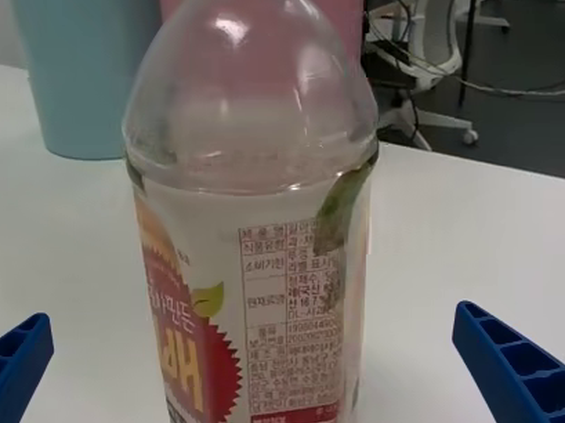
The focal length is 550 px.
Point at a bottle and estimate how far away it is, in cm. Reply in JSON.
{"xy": [252, 152], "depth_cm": 11.9}
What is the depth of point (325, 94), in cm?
12.3
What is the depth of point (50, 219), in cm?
39.6
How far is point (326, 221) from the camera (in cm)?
12.9
